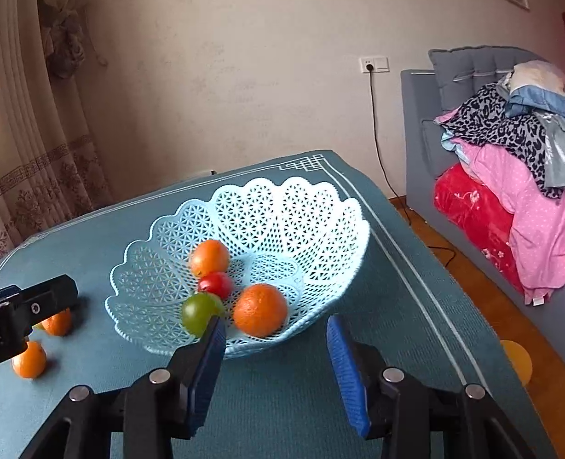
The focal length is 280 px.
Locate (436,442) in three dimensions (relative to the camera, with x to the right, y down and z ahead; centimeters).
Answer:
(9.1, 12.0, 11.0)

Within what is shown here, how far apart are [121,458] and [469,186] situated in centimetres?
147.9

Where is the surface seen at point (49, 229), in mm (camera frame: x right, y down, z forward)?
(-573, -12, 524)

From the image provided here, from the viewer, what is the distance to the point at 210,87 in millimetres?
1257

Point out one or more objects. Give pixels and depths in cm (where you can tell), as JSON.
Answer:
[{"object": "green tomato", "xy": [200, 312], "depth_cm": 19.3}, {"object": "pale blue lattice basket", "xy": [279, 203], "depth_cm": 30.1}, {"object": "patterned curtain", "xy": [3, 129]}, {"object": "wall socket", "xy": [376, 62], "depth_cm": 132.3}, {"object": "orange", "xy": [260, 310], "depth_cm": 18.2}, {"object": "red cherry tomato", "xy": [215, 284], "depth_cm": 22.7}]

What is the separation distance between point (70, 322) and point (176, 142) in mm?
1290

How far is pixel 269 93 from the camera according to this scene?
1331 millimetres

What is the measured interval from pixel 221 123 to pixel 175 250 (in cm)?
123.3

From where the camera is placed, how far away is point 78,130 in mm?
1094

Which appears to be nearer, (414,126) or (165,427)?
(165,427)

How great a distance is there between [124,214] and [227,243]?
0.299 m

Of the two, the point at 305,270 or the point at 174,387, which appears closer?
the point at 174,387

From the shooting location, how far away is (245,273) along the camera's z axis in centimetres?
26.5

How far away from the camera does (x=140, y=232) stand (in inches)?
15.73

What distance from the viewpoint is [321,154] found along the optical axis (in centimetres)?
53.9

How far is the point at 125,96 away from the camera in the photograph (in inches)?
46.06

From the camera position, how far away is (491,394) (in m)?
0.122

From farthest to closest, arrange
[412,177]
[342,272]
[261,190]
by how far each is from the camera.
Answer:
[412,177] → [261,190] → [342,272]
